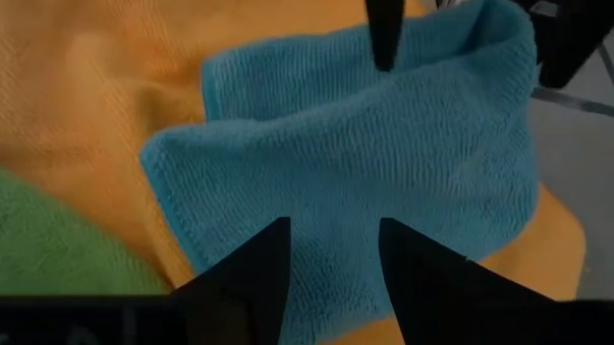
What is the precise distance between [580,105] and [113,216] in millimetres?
2049

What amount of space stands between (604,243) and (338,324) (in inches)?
65.50

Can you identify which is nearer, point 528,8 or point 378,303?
point 378,303

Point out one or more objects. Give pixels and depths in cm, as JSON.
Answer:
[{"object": "sky blue microfiber towel", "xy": [370, 167], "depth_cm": 12.1}]

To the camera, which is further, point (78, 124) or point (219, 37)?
point (219, 37)

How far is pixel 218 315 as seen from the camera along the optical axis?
0.042 meters

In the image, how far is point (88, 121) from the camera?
14.0 centimetres

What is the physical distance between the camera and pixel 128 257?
0.118 metres

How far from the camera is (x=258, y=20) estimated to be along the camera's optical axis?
0.597 ft

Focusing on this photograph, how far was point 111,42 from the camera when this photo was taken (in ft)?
0.495

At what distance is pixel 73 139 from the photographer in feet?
0.452

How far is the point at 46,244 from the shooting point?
0.375ft

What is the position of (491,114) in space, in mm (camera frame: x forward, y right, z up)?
(128, 72, 23)

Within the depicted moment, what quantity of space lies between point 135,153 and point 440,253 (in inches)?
4.40

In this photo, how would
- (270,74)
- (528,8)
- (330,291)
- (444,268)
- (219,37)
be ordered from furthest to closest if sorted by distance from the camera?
(528,8) > (219,37) > (270,74) > (330,291) > (444,268)

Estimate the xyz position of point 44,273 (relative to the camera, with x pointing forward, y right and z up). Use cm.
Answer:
(11.1, -8.9, -3.4)

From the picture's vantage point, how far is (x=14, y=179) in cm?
12.0
